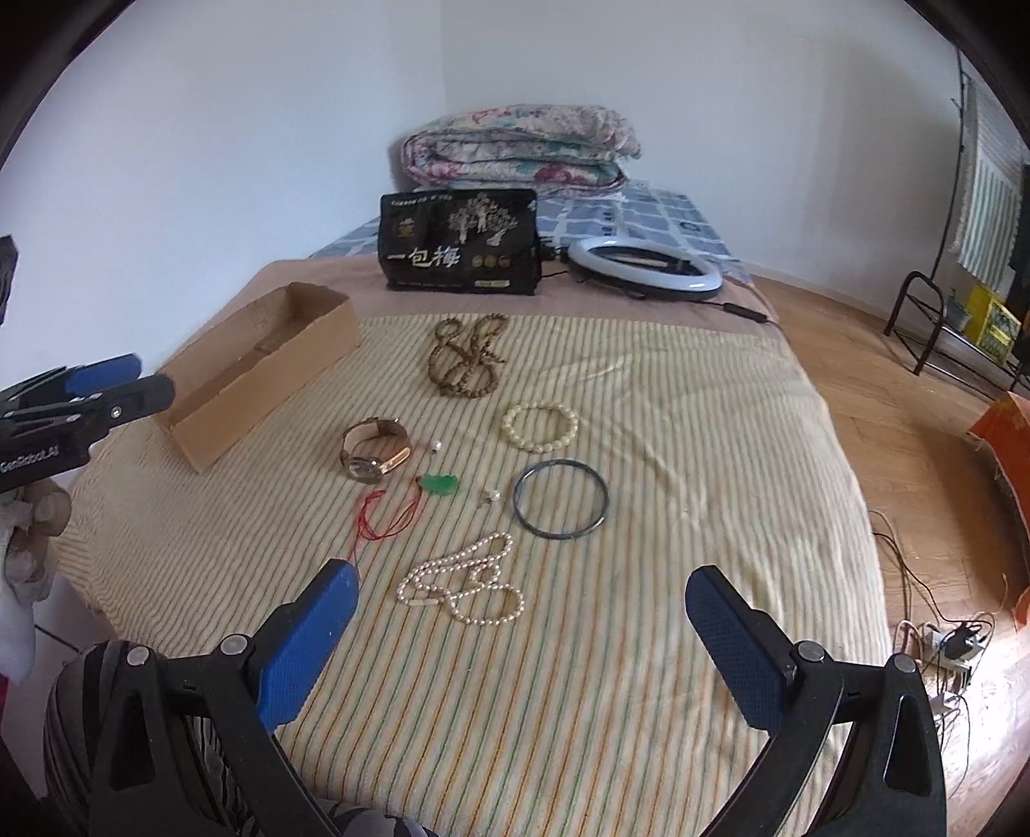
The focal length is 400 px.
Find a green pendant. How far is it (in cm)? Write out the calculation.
Location: (438, 483)
Opposite edges: (419, 484), (459, 484)
Apparent size = 459 - 419 = 40 px
Real size ≈ 3.1 cm
Depth = focal length · real size / apparent size = 400 · 3.1 / 40 = 31.0 cm
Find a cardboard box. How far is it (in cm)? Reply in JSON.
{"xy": [223, 358], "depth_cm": 41.3}
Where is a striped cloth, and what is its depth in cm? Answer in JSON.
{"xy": [588, 716], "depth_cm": 18.0}
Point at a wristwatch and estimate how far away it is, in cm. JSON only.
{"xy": [366, 469], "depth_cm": 29.5}
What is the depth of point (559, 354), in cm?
40.5
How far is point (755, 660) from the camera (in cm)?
6.4
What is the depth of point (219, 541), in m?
0.257
